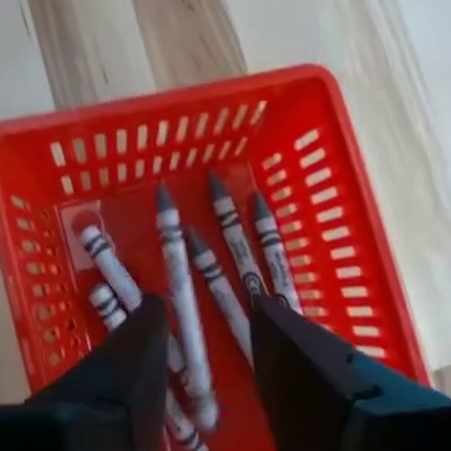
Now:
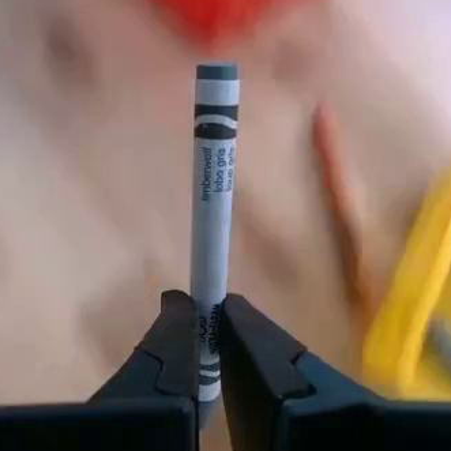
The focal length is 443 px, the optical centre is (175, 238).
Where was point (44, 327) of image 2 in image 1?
out of view
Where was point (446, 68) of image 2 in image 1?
out of view
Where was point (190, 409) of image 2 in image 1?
on the gripper
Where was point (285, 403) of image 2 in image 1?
on the gripper
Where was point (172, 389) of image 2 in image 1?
on the gripper
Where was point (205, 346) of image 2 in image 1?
on the gripper
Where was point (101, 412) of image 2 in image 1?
on the gripper
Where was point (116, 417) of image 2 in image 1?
on the gripper
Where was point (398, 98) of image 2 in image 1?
out of view
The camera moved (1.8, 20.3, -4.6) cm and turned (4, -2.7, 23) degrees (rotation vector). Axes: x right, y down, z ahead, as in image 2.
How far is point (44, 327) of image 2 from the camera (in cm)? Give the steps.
Match in image 1: out of view, so can't triangulate
Depth by eye ≈ 17.5 cm
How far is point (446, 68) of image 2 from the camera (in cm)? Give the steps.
Match in image 1: out of view, so can't triangulate
Depth by eye ≈ 21.1 cm
